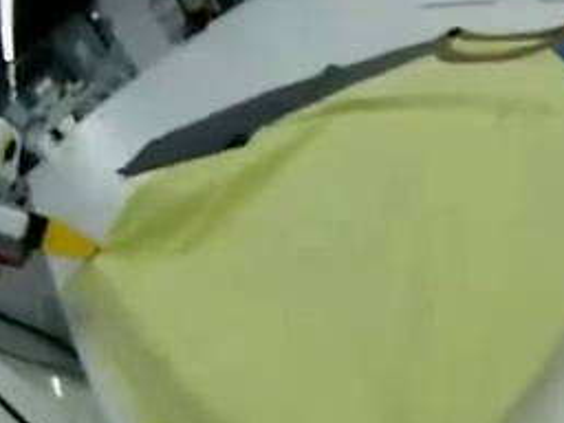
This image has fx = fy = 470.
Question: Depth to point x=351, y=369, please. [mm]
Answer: Approximately 178 mm.

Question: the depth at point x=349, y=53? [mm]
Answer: Approximately 542 mm.

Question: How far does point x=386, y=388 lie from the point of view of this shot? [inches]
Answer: Approximately 6.4 in.

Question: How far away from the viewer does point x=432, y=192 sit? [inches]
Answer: Approximately 9.5 in.

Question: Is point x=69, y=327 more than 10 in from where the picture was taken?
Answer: Yep.

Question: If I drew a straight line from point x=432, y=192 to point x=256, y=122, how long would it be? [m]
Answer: Approximately 0.285 m.

